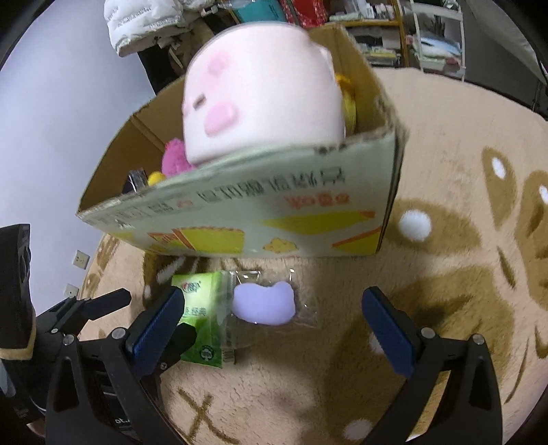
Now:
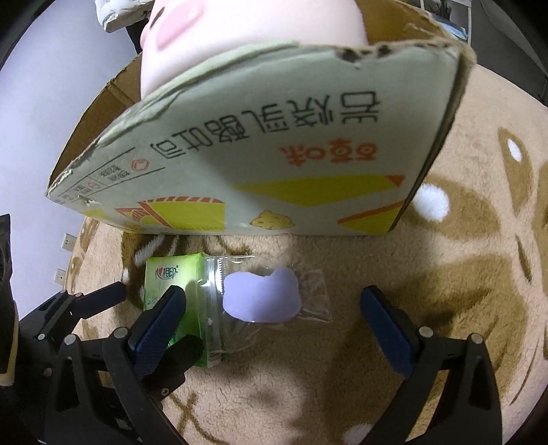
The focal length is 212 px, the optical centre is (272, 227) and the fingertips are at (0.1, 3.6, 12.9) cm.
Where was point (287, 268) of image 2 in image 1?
[285, 281]
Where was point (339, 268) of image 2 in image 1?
[335, 283]
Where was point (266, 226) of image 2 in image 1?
[275, 250]
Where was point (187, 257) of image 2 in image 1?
[207, 275]
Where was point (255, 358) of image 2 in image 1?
[266, 360]
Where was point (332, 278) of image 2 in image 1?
[329, 291]
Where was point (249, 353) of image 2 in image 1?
[260, 355]
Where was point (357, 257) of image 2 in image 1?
[350, 273]
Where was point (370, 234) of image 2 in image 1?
[360, 254]
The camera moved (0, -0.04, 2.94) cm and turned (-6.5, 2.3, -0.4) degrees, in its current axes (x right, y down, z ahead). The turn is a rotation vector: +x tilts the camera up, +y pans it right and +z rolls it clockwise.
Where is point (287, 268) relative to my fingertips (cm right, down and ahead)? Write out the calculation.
Match in image 1: (285, 281)
Lens distortion: too large to triangulate
Estimated depth ≈ 11.7 cm
Right of the camera = (x − centre x) × depth ÷ focal length = (287 − 272) × 11.7 ÷ 212 = 0.8 cm
Down from the camera = (y − centre y) × depth ÷ focal length = (268 − 227) × 11.7 ÷ 212 = 2.3 cm
Offset = (right, down, depth) − fingertips = (0.8, 2.3, 11.7) − (0.1, 3.6, 12.9) = (0.7, -1.3, -1.2) cm
Between the fingers? maybe
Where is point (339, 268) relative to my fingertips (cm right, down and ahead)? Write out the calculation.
Match in image 1: (335, 283)
Lens distortion: too large to triangulate
Estimated depth ≈ 11.7 cm
Right of the camera ≈ 3.8 cm
Down from the camera ≈ 2.4 cm
Offset = (right, down, depth) − fingertips = (3.8, 2.4, 11.7) − (0.1, 3.6, 12.9) = (3.7, -1.2, -1.2) cm
Between the fingers? maybe
